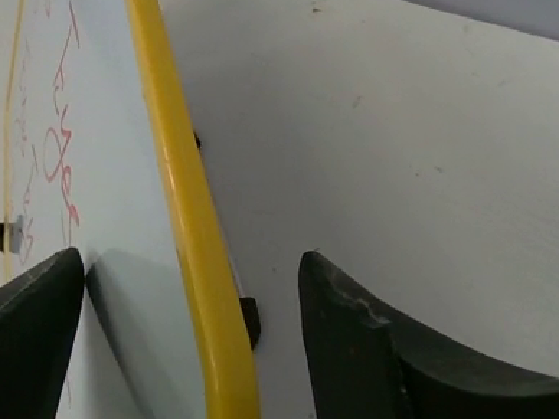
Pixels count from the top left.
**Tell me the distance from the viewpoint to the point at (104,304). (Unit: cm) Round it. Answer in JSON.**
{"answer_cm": 13}

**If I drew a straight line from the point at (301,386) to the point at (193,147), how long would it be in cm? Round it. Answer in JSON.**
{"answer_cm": 20}

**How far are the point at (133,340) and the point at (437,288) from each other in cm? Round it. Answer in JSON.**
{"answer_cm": 18}

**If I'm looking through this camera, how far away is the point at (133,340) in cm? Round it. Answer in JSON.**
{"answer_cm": 11}

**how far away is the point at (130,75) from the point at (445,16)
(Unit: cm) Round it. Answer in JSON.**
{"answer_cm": 25}

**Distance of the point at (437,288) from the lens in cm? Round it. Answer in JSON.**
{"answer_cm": 26}

